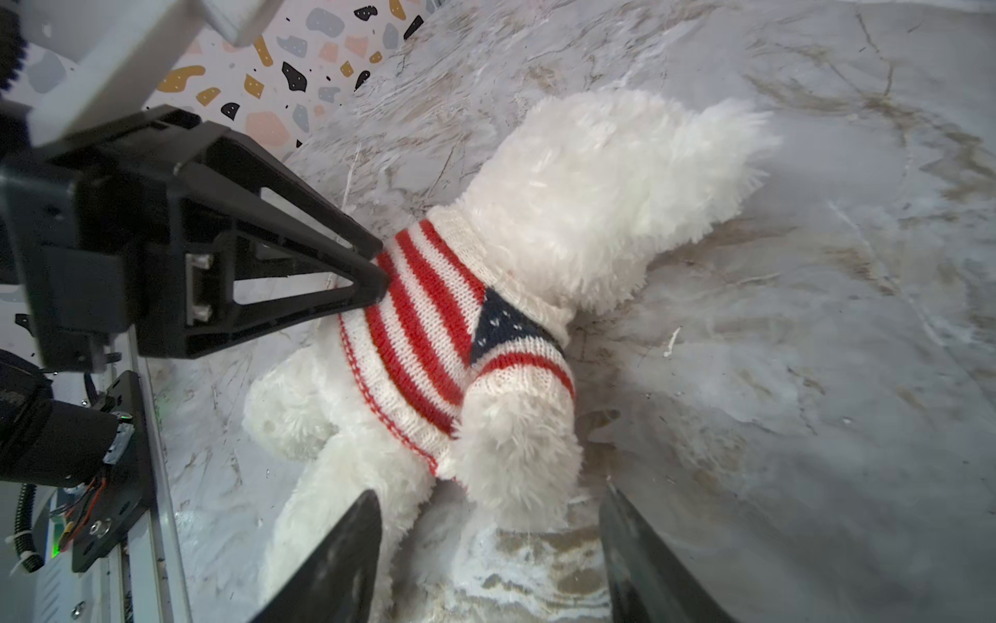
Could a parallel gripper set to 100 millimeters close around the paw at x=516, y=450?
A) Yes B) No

A)

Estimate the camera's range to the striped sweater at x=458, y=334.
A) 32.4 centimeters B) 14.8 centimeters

B)

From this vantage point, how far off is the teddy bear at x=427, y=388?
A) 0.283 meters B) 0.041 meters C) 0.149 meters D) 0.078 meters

C)

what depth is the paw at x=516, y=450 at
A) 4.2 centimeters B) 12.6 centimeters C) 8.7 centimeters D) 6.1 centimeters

B)

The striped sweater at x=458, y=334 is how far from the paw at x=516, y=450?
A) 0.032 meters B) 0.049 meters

B)

